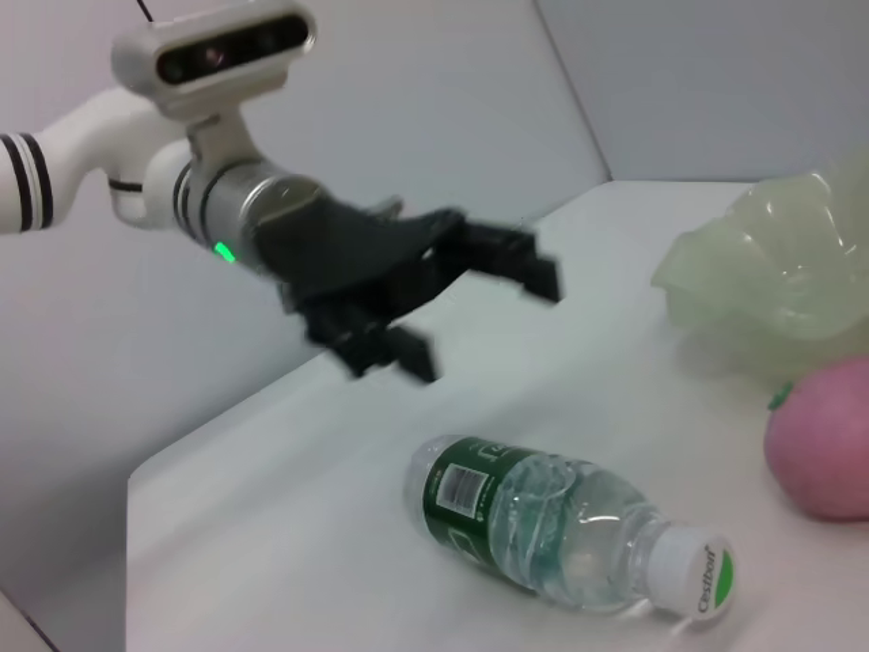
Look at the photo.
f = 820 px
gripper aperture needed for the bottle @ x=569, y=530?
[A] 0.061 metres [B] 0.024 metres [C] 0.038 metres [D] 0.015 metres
A
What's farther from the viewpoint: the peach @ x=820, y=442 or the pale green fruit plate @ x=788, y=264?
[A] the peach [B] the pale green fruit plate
B
